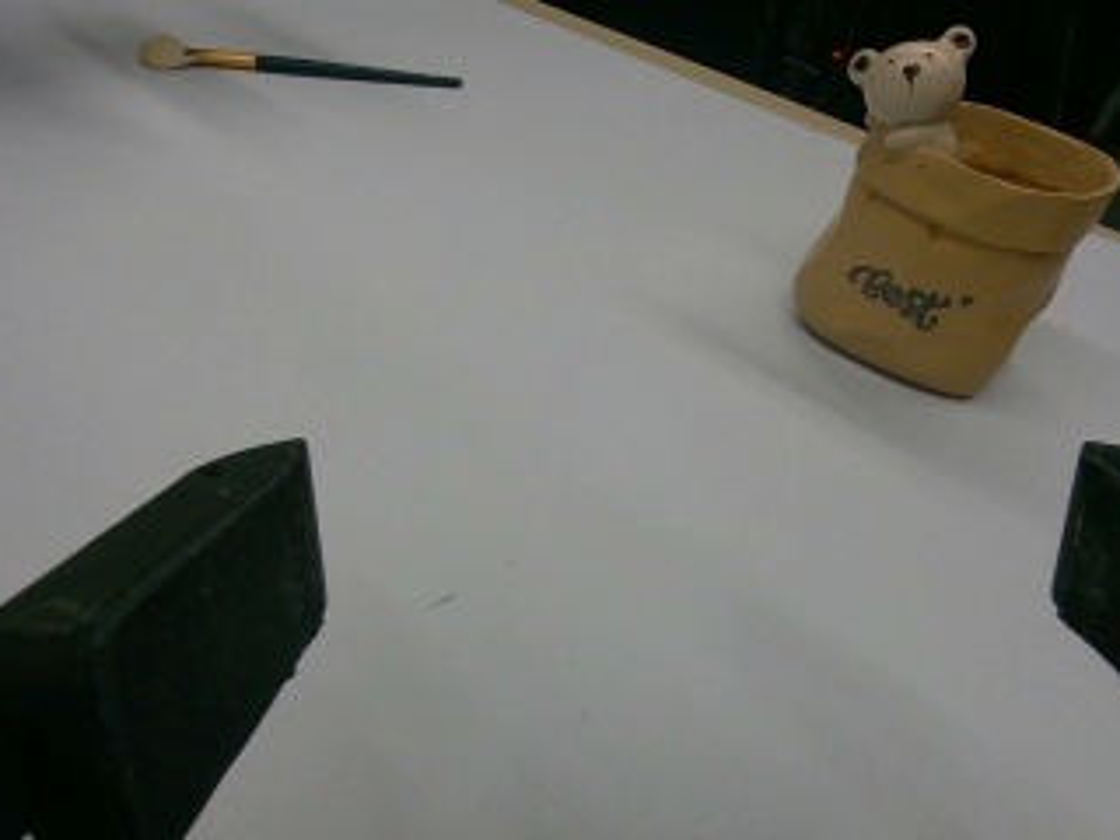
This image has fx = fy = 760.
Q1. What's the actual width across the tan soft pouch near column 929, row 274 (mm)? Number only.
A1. 71

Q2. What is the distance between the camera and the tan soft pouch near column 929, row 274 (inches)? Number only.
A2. 9.3

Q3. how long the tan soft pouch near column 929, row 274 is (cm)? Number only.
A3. 9.9

